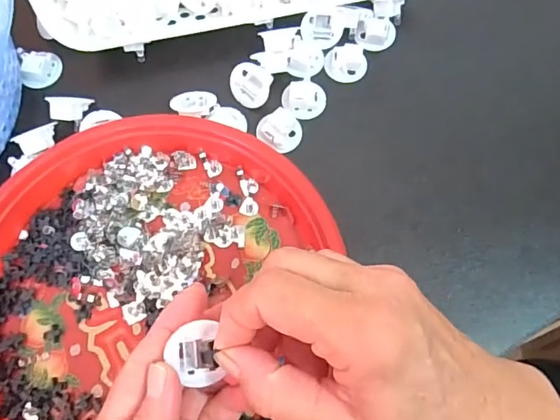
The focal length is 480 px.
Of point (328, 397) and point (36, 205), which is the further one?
point (36, 205)

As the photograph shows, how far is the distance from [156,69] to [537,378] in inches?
14.10

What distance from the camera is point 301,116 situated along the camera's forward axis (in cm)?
35.7

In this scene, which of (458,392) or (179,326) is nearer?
(458,392)

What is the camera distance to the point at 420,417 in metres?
0.18

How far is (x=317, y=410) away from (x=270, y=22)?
29.8 cm

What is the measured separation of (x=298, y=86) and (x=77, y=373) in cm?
24.2

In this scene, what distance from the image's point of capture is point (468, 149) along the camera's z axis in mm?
361

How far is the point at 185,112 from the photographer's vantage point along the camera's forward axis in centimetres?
34.4

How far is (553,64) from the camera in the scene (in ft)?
1.32

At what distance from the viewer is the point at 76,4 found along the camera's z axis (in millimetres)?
332

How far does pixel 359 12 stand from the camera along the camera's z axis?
376mm

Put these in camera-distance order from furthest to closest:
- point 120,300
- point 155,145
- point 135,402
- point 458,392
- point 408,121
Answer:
point 408,121 → point 155,145 → point 120,300 → point 135,402 → point 458,392

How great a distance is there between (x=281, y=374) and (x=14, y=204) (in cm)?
22.4

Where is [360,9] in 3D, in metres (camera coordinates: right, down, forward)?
(0.065, -0.161, 0.377)

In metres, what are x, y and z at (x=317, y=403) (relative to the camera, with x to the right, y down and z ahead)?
(0.014, 0.075, 0.193)

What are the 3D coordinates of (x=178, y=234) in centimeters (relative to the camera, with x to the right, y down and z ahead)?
(-6.9, 1.6, 32.4)

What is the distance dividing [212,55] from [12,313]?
25.6cm

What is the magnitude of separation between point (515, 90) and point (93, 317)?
1.184 ft

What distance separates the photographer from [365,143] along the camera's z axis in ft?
1.20

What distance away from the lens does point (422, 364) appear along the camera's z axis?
0.17 meters

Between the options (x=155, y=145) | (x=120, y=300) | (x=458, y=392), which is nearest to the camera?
(x=458, y=392)

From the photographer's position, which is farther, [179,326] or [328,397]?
[179,326]
